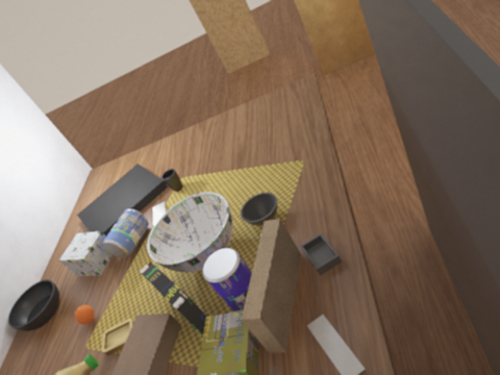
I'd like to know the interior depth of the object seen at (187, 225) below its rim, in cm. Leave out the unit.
9.7

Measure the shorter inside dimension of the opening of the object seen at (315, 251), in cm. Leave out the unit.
4.0

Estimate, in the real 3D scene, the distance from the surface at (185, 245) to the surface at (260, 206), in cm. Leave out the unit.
19.5

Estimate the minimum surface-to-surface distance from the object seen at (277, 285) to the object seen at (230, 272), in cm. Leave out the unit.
3.2

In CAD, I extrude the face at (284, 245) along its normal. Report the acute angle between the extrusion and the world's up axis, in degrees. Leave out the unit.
90

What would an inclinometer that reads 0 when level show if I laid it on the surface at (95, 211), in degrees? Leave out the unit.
0

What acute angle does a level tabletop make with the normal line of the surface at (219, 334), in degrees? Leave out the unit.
90

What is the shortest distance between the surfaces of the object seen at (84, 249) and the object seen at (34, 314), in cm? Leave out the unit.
4.8

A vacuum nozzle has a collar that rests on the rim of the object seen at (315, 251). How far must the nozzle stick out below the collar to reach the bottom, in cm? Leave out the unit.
1.6

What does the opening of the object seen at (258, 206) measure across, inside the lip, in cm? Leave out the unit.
7.9

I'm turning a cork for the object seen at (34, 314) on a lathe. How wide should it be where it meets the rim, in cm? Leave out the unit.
13.2

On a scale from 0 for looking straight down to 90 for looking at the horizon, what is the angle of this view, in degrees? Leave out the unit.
55

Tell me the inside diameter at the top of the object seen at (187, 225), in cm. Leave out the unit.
19.1

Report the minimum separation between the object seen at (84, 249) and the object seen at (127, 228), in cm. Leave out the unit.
1.4

